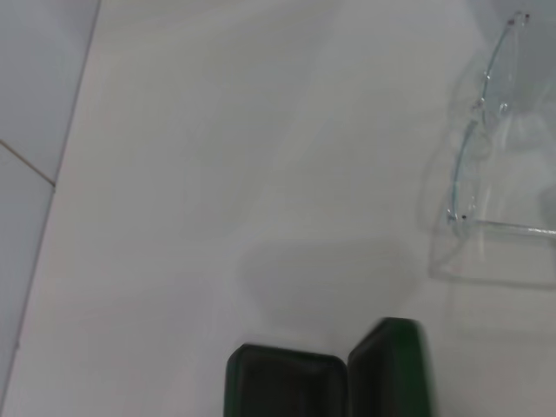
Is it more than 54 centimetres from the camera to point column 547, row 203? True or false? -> false
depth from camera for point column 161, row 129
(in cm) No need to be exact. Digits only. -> 45
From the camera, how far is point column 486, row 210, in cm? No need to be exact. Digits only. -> 31
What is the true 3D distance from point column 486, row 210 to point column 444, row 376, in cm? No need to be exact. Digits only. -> 10
